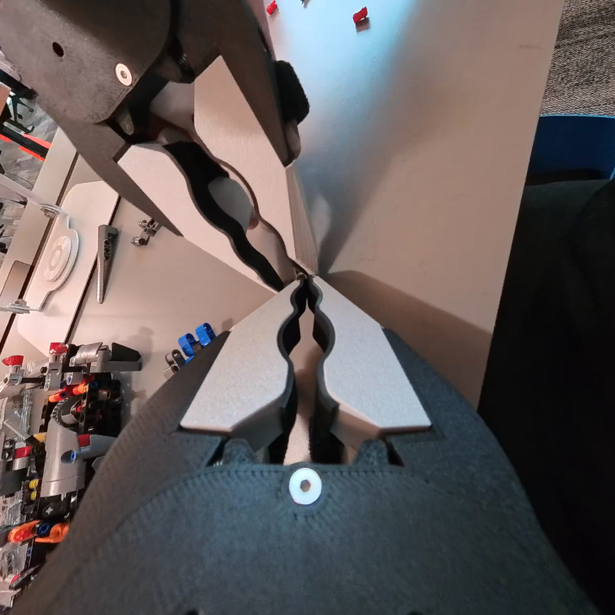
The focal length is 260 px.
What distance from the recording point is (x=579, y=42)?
31.39 inches

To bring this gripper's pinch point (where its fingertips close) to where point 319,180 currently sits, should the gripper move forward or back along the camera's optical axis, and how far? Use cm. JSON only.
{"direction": "forward", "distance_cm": 2.4}

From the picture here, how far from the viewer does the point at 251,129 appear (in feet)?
0.334

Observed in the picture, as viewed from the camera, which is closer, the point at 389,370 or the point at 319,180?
the point at 389,370

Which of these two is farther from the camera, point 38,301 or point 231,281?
point 38,301

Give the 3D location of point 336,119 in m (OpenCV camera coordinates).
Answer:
(0.020, -0.131, 0.180)

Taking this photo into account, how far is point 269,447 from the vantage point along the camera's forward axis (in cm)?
14.8

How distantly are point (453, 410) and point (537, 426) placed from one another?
63mm

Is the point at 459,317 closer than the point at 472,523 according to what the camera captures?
No

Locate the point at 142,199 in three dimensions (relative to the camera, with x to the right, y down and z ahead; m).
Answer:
(-0.080, -0.053, 0.126)

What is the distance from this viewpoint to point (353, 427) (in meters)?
0.066

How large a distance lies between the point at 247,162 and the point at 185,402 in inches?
3.79

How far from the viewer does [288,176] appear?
0.366ft

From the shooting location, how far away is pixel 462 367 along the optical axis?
115 mm

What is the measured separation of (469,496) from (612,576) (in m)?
0.089

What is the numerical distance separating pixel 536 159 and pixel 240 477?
91.5cm

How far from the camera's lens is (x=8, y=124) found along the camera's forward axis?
3836mm

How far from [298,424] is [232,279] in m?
0.112

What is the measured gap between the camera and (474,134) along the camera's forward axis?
0.134m

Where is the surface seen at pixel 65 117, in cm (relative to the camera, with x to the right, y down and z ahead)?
(-10.1, -7.9, 10.7)

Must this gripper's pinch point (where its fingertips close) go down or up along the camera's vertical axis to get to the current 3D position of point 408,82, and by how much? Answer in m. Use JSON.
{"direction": "up", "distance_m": 0.123}

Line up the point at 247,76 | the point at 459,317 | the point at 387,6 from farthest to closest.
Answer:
1. the point at 387,6
2. the point at 459,317
3. the point at 247,76

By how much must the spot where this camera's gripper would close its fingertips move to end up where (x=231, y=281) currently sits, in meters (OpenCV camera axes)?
(-0.057, -0.004, 0.041)

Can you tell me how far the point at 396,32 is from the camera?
0.562 ft

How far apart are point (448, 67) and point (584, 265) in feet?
0.432

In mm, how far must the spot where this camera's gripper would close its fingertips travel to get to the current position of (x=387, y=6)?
204

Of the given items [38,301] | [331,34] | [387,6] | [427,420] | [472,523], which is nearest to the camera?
[472,523]
